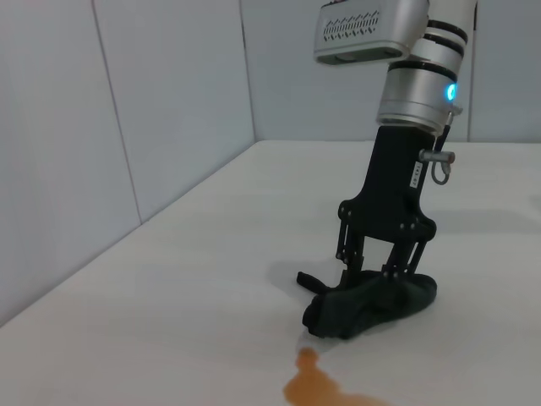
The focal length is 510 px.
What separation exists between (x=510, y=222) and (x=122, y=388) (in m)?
0.470

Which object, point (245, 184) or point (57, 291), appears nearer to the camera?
point (57, 291)

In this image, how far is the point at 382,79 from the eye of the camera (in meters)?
0.878

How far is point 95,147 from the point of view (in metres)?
0.601

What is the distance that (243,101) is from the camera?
939 mm

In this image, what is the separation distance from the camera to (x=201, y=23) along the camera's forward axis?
786 mm

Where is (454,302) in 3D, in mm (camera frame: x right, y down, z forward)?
(175, 90, 480)

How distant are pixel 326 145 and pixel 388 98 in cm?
53.3

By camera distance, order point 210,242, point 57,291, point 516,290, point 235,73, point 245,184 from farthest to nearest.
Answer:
point 235,73, point 245,184, point 210,242, point 57,291, point 516,290

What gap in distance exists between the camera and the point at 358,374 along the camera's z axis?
1.322 ft

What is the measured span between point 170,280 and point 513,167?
21.32 inches

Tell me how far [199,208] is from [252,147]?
0.282 metres

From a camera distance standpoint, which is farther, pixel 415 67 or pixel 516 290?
pixel 516 290

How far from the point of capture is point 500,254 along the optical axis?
0.553 meters

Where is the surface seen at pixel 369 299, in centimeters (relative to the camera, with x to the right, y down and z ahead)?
(8.8, 8.0, 43.4)

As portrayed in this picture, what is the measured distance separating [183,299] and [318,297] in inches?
6.16

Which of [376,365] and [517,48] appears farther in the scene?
[517,48]

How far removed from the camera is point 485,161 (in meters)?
0.810

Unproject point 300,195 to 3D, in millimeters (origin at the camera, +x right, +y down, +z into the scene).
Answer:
(51, -14, 742)

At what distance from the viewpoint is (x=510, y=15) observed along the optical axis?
786 millimetres

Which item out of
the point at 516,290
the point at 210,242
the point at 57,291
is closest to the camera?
the point at 516,290

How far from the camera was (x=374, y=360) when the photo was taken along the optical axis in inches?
16.37

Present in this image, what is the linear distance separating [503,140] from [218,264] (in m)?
0.571
